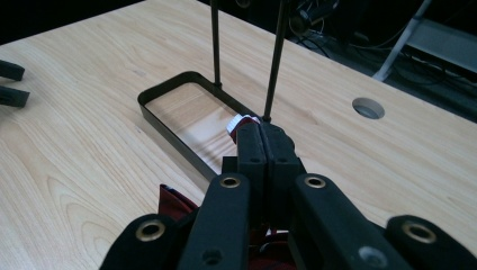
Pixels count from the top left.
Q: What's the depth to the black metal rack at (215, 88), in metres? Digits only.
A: 0.349
